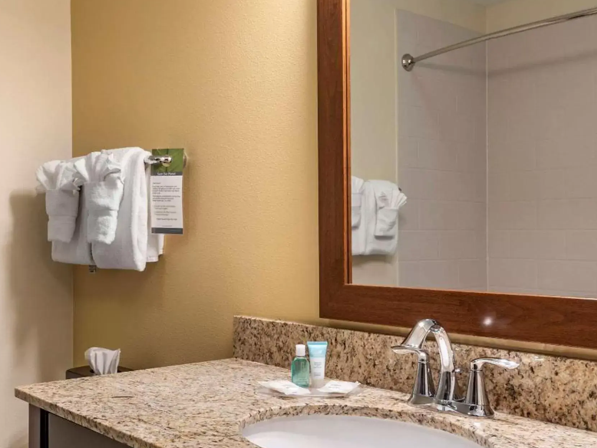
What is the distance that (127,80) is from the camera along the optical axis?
2.00 m

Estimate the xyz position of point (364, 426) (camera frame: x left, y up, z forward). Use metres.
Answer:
(-0.11, -0.33, 1.12)

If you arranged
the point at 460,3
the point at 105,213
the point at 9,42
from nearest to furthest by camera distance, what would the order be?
the point at 460,3 → the point at 105,213 → the point at 9,42

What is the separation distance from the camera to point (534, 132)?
3.79 feet

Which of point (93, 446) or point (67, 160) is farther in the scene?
point (67, 160)

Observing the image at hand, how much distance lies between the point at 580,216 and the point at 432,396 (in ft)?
1.19

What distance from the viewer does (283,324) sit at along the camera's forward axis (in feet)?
4.92

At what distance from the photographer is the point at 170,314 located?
1.85 m

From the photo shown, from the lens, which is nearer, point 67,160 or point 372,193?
point 372,193

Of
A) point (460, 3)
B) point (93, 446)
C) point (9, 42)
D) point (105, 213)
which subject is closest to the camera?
point (93, 446)

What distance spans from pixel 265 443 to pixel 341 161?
59 cm

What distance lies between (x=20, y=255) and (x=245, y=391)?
1.15 metres

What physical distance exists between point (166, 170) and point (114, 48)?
487 mm

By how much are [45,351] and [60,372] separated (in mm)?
95

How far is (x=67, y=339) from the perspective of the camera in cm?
219

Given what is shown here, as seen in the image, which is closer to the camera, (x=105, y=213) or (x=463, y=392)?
(x=463, y=392)

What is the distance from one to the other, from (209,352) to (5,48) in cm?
112

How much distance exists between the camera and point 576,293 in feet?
3.55

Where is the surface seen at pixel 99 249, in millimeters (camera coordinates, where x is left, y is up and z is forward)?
(520, -67, 1810)

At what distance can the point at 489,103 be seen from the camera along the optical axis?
1.21 m

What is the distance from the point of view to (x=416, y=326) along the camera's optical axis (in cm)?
112

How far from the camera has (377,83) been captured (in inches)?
54.4

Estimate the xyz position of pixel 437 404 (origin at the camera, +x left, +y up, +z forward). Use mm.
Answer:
(-219, -286, 1117)
